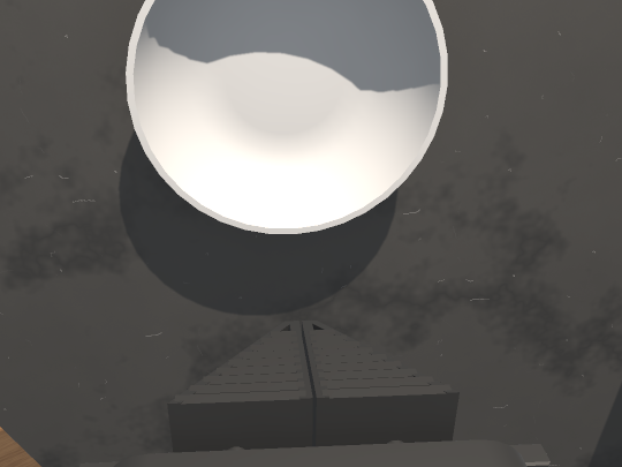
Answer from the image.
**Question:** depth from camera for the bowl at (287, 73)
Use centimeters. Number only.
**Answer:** 28

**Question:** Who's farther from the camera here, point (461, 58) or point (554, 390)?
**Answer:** point (554, 390)

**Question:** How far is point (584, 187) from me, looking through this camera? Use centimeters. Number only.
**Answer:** 33

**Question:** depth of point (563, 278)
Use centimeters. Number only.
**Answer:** 35

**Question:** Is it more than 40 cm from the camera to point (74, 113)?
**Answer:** No.

